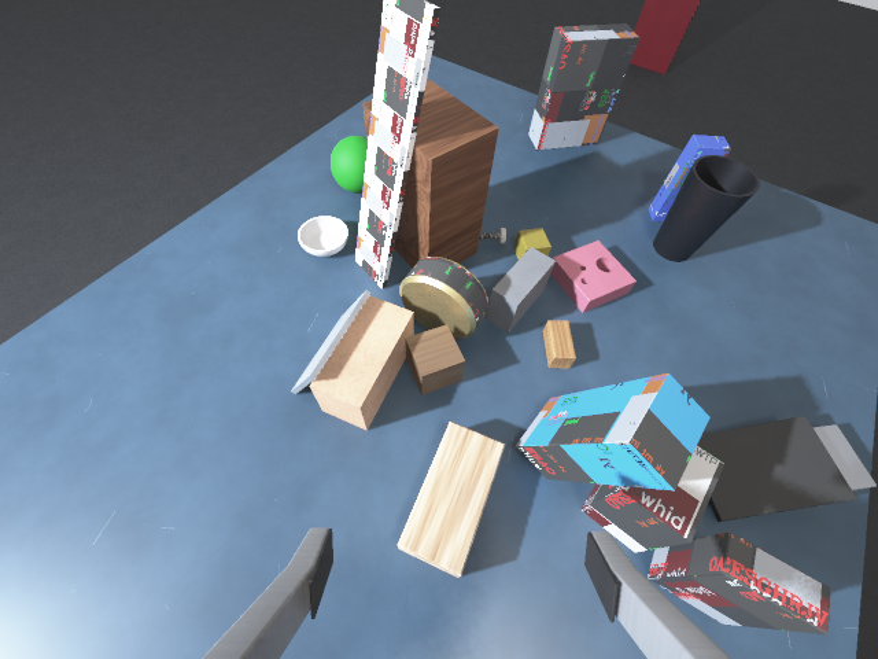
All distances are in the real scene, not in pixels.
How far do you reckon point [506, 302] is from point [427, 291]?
3.2 inches.
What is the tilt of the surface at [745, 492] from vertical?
75 deg.
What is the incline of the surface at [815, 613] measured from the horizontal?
0 deg.
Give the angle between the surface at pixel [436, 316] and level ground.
90 deg.
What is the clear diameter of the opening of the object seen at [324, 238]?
2.1 inches.
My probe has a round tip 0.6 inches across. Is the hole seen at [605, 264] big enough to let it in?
Yes.
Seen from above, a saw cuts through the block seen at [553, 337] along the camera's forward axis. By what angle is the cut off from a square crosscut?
90 deg.
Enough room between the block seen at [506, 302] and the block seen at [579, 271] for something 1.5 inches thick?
No.
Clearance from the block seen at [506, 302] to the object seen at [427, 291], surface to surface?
0.5 inches.
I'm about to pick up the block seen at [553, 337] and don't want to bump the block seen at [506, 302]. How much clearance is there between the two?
1.1 inches.
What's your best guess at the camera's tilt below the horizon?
58 deg.
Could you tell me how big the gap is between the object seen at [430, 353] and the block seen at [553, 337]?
3.6 inches.
